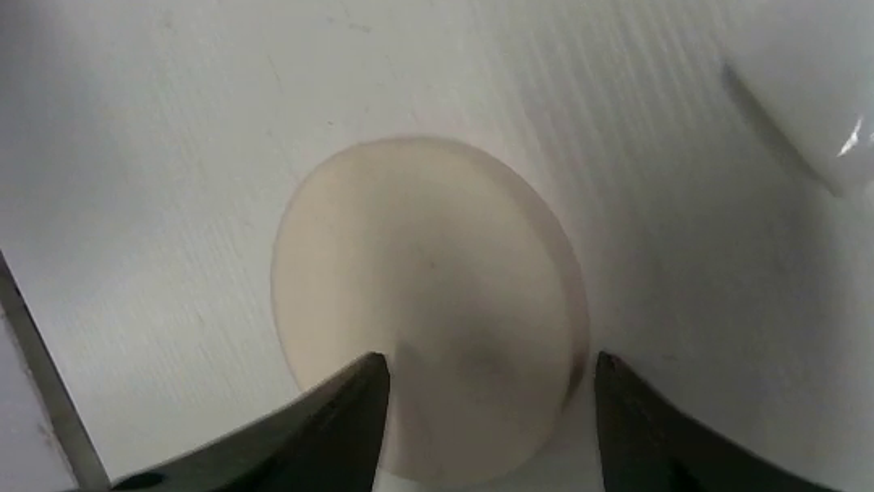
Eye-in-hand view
If the lens is focused on the white cap at x=858, y=78, should I tell the photographer to turn the focus nearer or farther to sharpen the round beige puff at x=413, y=288? Answer: farther
Subtracting the camera distance of the white cap at x=858, y=78 from that of the round beige puff at x=413, y=288, is the result positive or negative? Answer: positive
Suppose the camera were aimed squarely at the round beige puff at x=413, y=288. Which way, left or right, should it pan to center the white cap at x=858, y=78? Answer: right
With y measured upward from the image's bottom edge, which of the round beige puff at x=413, y=288 or the white cap at x=858, y=78 comes first when sorting by y ascending? Answer: the round beige puff
To slide the white cap at x=858, y=78 horizontally in the image until it touches the round beige puff at x=413, y=288, which way does the white cap at x=858, y=78 move, left or right? Answer: left
